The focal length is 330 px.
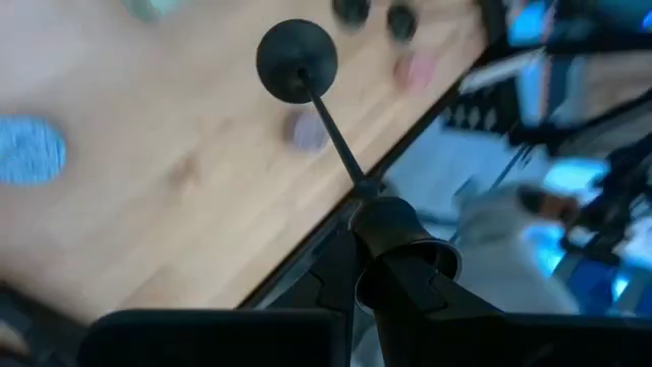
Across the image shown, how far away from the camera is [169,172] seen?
41.5 centimetres

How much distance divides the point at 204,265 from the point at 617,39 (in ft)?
2.516

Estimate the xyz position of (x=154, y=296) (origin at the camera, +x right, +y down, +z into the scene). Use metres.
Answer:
(-0.237, 0.148, 0.443)

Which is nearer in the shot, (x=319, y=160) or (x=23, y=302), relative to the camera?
(x=23, y=302)

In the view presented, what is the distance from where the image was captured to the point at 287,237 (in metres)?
0.551

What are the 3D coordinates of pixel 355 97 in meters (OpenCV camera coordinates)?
(0.044, -0.150, 0.555)

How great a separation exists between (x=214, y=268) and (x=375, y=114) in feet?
1.220

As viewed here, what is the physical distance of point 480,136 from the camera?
92.4 cm

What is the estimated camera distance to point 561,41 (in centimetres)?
62.1

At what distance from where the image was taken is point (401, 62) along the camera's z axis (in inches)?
22.85

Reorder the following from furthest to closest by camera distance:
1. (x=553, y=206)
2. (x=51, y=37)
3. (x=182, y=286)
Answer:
1. (x=553, y=206)
2. (x=182, y=286)
3. (x=51, y=37)

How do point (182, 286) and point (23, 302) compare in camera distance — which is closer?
point (23, 302)

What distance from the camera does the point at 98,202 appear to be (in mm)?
377

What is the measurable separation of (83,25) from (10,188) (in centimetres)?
18.0

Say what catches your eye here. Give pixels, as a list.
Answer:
- thin stem (331, 128)

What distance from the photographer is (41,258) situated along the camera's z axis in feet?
1.176

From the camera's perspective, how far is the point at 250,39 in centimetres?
43.0

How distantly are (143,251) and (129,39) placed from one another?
0.252m
